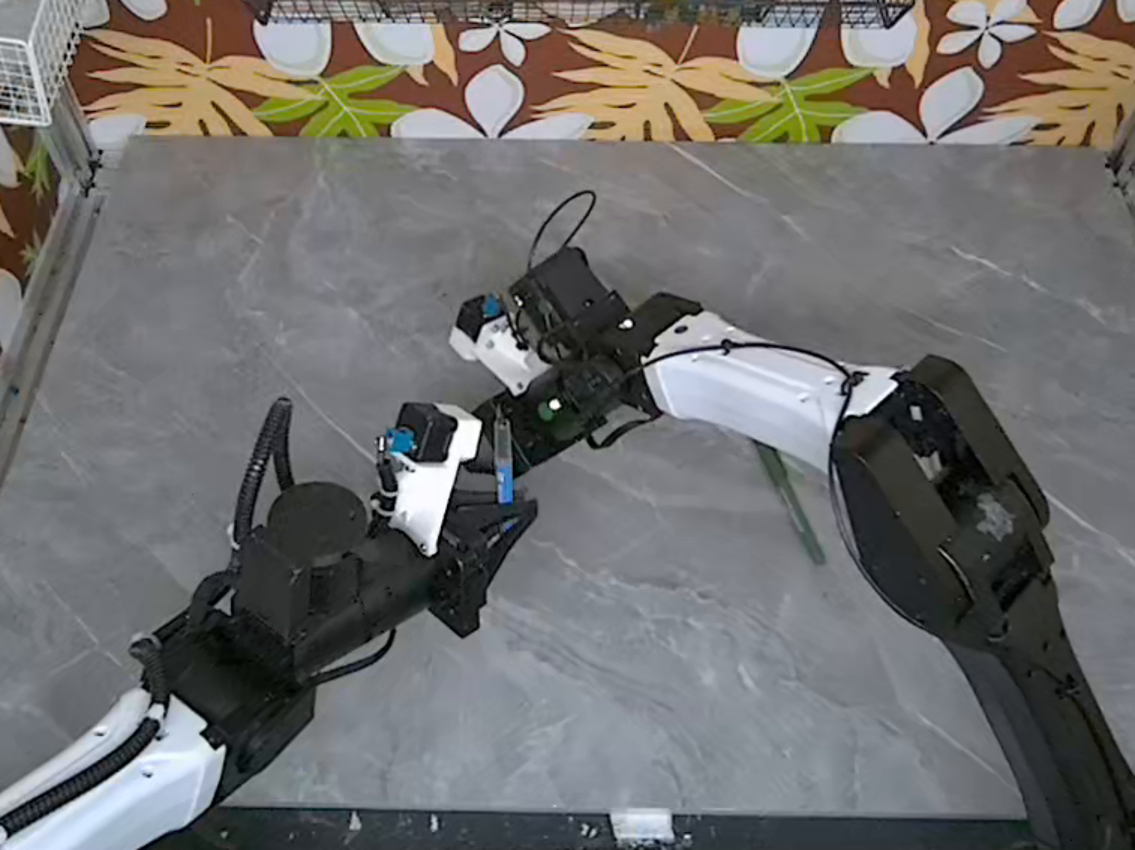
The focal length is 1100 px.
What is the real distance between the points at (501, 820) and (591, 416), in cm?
31.1
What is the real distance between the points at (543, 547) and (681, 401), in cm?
27.1
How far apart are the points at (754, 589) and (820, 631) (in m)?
0.062
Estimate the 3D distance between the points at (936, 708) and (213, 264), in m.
0.790
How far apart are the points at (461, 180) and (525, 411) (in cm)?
38.9
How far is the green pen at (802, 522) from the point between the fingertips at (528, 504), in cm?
28.7
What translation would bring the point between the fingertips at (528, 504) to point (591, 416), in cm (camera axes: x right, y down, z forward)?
4.8, -5.4, 7.3
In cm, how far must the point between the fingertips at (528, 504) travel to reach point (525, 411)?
11.8
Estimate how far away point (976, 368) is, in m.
1.058
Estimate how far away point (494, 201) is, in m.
1.191
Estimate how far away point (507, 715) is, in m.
0.853
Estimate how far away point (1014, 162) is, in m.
1.238
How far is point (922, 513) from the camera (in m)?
0.585
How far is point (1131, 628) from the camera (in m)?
0.894
